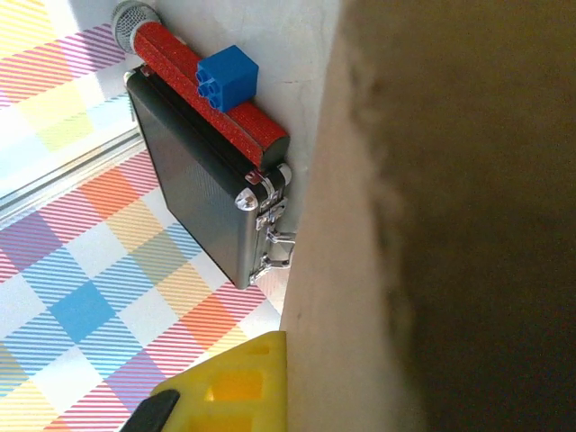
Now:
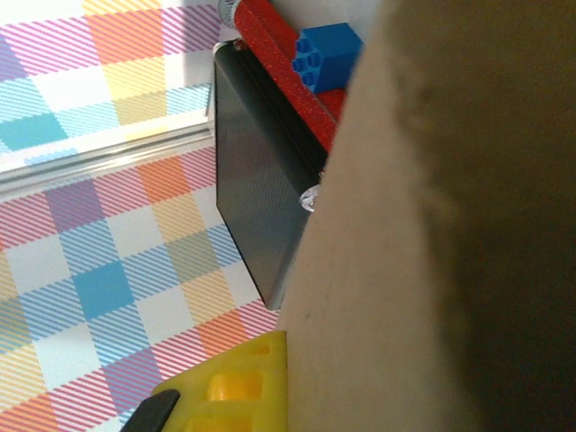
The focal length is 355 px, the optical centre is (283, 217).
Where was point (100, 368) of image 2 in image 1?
[103, 381]
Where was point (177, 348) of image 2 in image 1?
[169, 343]
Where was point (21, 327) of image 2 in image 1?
[13, 368]
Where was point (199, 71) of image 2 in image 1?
[114, 84]
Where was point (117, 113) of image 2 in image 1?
[44, 143]
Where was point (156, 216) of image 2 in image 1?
[112, 230]
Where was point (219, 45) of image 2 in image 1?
[128, 74]
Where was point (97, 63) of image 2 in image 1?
[8, 104]
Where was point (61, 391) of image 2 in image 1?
[72, 411]
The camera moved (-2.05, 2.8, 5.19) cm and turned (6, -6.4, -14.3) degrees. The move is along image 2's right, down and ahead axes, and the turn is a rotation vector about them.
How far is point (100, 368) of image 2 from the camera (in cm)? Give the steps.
Match in image 1: (103, 381)
Lens distortion: small
With the camera's turn undone = (103, 381) rotated by (-6, 6.4, 14.3) degrees = (105, 372)
Parallax in x = 105 - 100 = 5 px, too small to triangulate
Depth ~ 62.5 cm
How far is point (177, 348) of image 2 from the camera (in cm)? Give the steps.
Match in image 1: (169, 343)
Lens distortion: small
With the camera's turn undone = (169, 343) rotated by (-6, 6.4, 14.3) degrees = (176, 353)
Parallax in y = 353 - 348 = 5 px, too small to triangulate
Depth ~ 66.8 cm
